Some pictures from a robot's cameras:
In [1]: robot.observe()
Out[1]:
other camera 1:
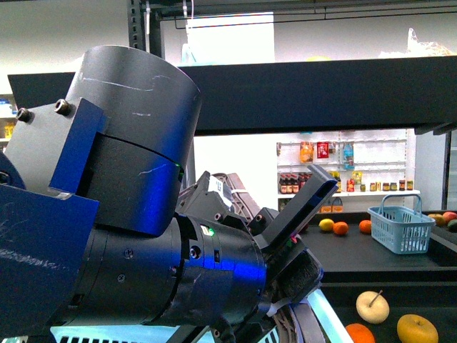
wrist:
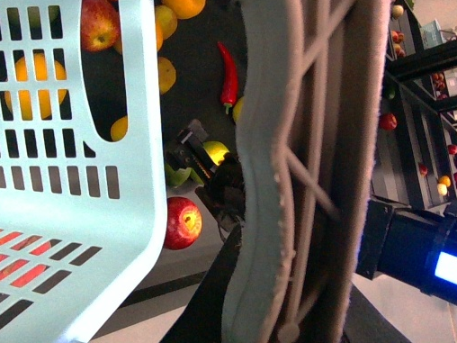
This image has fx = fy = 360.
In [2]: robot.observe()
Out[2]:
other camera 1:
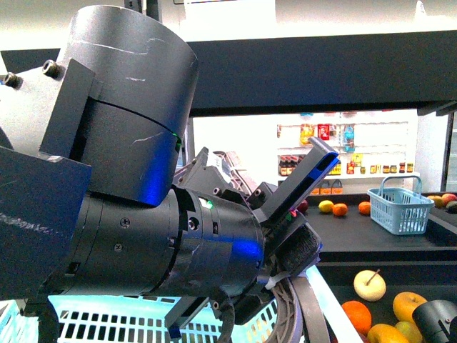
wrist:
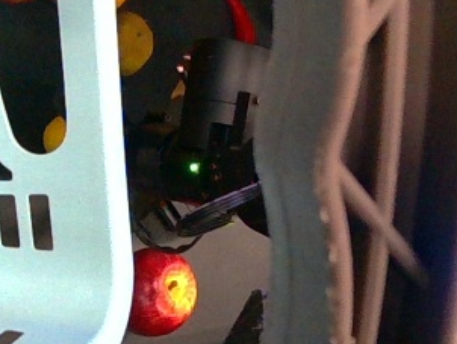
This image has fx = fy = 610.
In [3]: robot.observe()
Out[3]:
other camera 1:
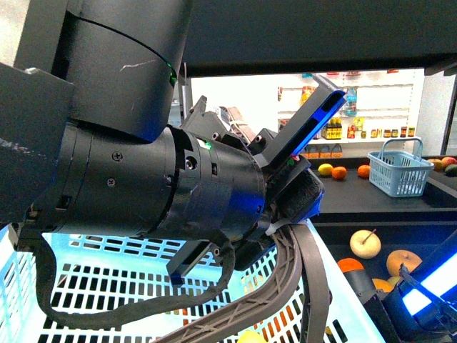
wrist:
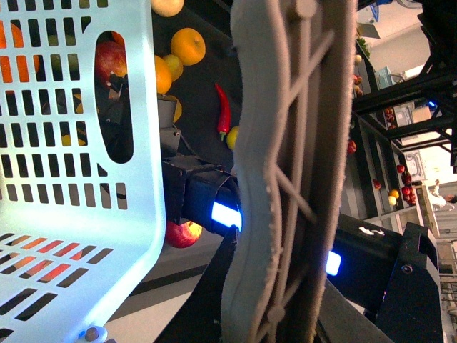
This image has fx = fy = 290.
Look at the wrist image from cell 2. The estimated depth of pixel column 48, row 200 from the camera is 23.1 centimeters.
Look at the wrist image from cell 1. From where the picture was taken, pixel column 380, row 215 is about 29.2 centimeters away.
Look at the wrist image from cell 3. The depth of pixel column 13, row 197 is 25.9 centimeters.
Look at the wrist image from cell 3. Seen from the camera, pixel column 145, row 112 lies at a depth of 21.2 centimeters.
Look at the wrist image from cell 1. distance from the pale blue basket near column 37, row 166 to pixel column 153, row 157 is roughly 9.6 centimeters
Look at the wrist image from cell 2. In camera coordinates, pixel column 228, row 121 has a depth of 37.7 centimeters.
